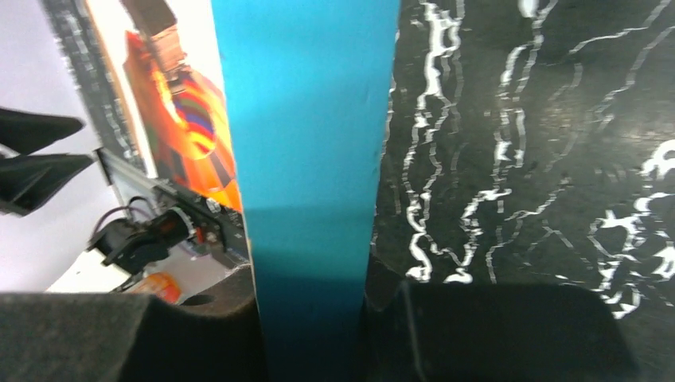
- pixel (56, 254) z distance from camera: 30 inches
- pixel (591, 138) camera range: 9 inches
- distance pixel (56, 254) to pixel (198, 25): 27 inches
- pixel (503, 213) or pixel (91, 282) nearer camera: pixel (503, 213)
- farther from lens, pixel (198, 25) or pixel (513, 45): pixel (198, 25)
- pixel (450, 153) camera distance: 11 inches
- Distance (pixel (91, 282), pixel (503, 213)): 22 inches
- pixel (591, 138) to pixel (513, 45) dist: 3 inches
